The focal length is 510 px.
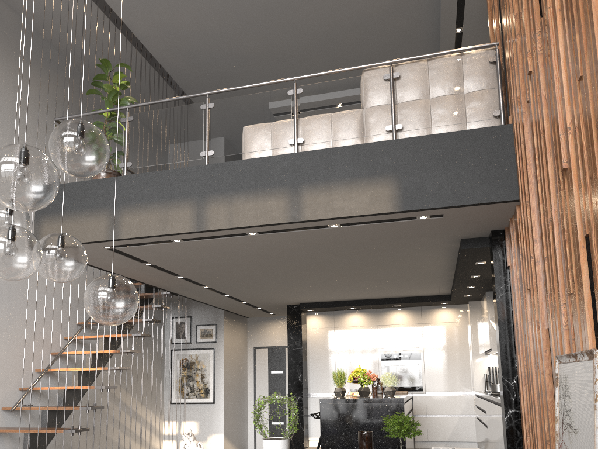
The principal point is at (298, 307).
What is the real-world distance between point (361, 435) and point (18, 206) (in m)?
2.76

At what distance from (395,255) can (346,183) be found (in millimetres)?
1485

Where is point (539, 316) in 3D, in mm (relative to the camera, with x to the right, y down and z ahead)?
(1514, 55, 3214)

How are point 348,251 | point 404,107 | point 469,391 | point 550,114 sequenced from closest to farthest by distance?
point 550,114
point 404,107
point 348,251
point 469,391

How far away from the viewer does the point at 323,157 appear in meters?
4.23

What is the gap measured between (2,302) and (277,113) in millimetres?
3932

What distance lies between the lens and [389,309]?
8646 millimetres

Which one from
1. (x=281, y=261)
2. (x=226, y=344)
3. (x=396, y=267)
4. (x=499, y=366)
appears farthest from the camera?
(x=226, y=344)

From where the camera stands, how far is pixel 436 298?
26.3ft

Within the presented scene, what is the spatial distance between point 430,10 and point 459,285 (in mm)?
3499

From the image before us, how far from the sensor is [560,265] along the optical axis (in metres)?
2.75

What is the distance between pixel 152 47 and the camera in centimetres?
709

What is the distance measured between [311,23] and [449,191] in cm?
404

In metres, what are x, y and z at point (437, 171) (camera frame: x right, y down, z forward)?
(1.08, -1.06, 3.97)

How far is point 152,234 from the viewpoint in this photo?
4.55 meters

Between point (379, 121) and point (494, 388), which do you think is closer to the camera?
point (379, 121)

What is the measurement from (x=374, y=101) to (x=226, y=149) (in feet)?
4.42

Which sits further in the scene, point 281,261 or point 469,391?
point 469,391

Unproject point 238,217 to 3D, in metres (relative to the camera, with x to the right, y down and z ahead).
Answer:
(-0.52, -0.77, 4.36)

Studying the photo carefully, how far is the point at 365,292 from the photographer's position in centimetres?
762

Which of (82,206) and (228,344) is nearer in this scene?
(82,206)

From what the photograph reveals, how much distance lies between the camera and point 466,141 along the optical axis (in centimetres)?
395

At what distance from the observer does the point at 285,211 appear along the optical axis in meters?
4.26
